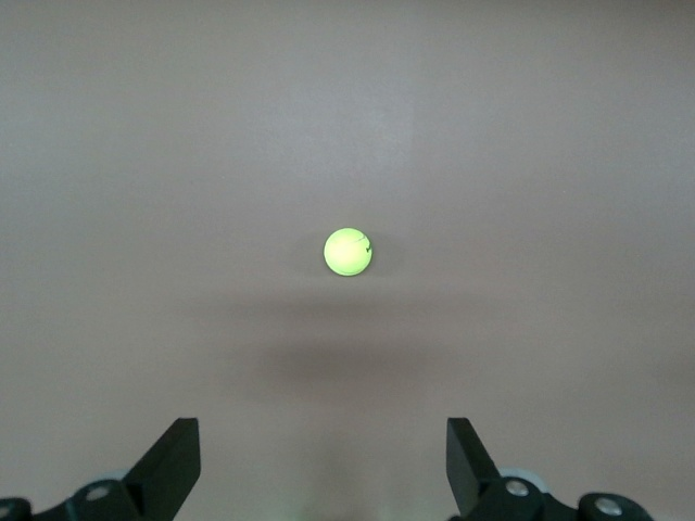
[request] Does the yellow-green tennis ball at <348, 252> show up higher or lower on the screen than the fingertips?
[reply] higher
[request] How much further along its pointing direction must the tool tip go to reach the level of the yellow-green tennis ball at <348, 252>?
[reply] 388 millimeters
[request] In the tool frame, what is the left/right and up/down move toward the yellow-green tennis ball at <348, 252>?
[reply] right by 6 millimeters, up by 45 millimeters
